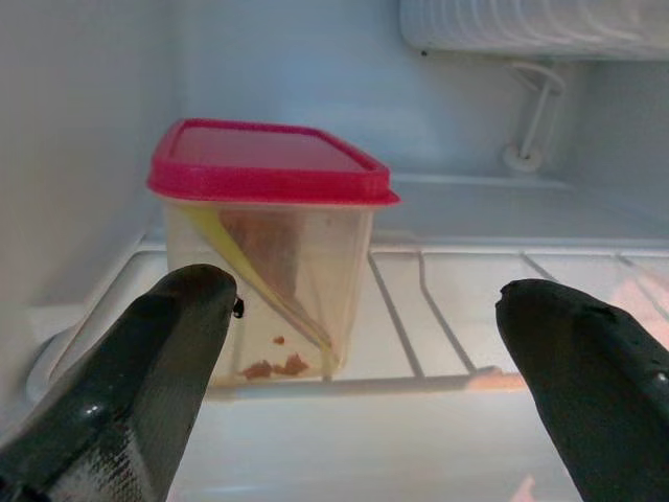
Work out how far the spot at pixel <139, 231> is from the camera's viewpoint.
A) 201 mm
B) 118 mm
A

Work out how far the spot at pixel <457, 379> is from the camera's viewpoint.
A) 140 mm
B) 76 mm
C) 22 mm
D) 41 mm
A

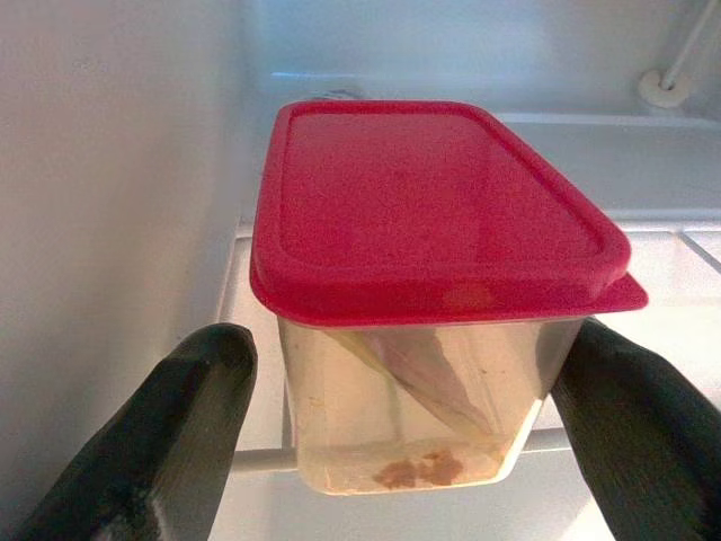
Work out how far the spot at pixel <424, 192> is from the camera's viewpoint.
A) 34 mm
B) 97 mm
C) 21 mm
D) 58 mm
B

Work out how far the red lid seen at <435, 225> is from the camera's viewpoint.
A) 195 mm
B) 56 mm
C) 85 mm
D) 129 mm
C

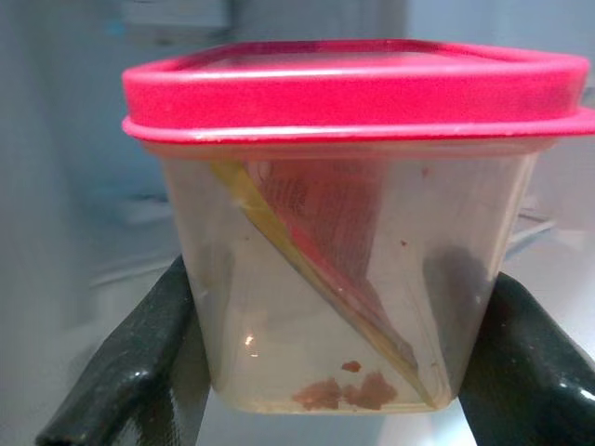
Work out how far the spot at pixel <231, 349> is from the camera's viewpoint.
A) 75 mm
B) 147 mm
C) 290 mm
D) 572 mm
A

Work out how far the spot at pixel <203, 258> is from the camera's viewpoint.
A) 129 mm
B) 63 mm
B

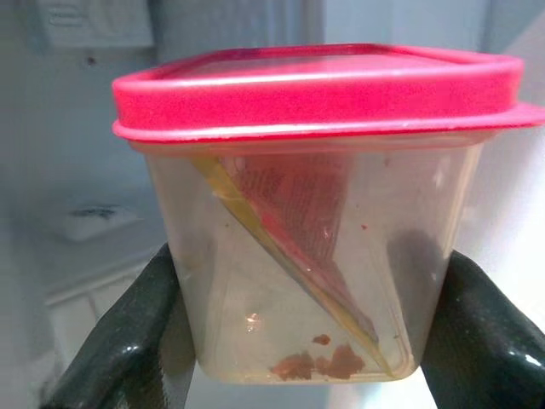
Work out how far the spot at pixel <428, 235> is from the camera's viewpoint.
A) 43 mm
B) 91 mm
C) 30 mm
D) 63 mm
D

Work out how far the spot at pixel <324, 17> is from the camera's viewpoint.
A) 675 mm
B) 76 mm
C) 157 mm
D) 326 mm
C

